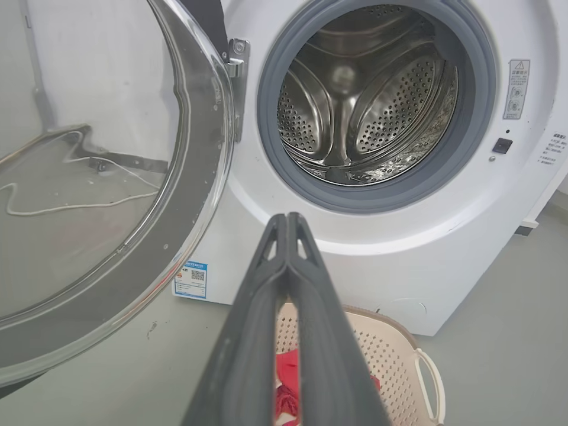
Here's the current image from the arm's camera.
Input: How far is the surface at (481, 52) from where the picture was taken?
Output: 35.7cm
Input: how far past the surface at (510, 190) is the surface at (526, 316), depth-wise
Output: 35.7cm
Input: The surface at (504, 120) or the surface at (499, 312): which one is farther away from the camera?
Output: The surface at (499, 312)
